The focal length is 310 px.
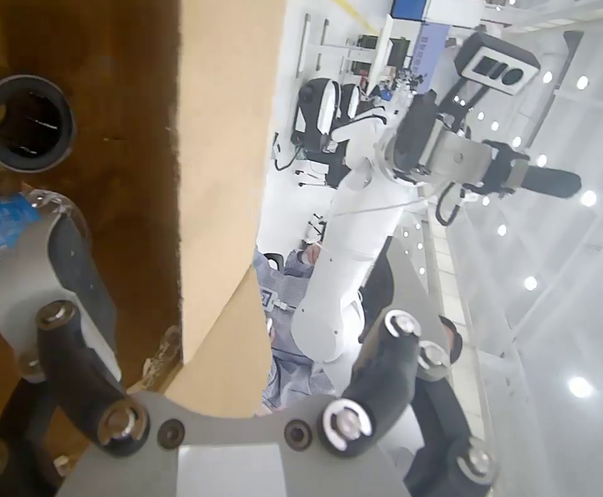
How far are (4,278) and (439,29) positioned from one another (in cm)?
855.7

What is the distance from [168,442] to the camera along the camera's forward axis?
0.060 metres

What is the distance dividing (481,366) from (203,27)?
9.439 meters

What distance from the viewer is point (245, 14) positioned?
0.403 ft

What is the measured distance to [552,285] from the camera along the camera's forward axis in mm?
7024

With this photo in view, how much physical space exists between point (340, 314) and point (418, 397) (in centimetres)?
44.8

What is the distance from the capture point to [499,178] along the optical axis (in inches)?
11.64

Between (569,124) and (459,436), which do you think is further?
(569,124)

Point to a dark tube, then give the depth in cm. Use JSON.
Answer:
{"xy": [26, 122], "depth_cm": 13.8}

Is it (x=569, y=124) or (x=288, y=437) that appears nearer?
(x=288, y=437)

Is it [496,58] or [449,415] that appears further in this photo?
[496,58]

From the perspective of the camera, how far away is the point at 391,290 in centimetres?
10.5

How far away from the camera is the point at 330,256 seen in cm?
50.5

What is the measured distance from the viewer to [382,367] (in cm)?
7.9

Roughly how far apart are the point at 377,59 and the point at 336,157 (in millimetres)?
958

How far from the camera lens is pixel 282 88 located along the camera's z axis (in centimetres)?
235.4

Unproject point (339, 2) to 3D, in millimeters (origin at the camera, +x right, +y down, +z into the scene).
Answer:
(424, -2545, 3003)

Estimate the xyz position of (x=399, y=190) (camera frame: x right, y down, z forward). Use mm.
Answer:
(131, -79, 432)
